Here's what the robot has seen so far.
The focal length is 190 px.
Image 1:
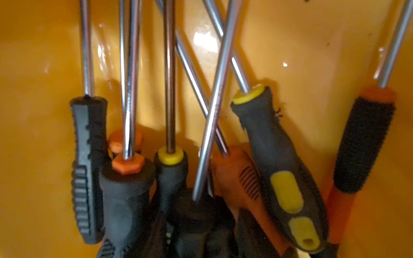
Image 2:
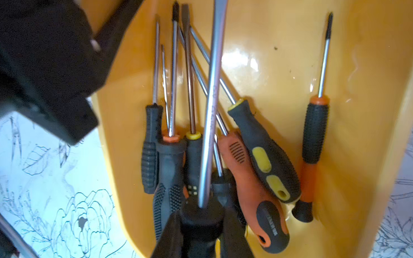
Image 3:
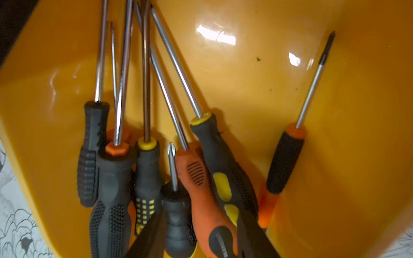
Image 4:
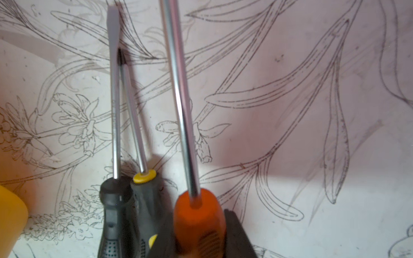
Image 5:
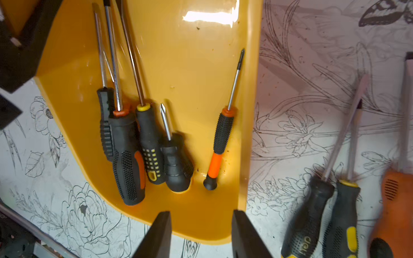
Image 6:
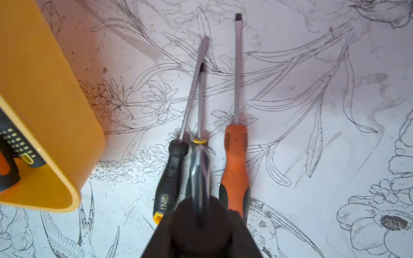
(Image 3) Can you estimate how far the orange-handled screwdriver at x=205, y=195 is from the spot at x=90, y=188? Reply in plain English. The orange-handled screwdriver at x=205, y=195 lies at a distance from the spot at x=90, y=188 of about 0.080 m.
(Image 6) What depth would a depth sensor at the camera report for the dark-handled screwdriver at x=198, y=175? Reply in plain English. The distance from the camera to the dark-handled screwdriver at x=198, y=175 comes out to 0.075 m.
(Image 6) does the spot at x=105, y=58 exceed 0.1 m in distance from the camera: yes
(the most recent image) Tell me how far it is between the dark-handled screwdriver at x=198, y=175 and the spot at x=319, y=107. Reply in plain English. The dark-handled screwdriver at x=198, y=175 and the spot at x=319, y=107 sit about 0.160 m from each other.
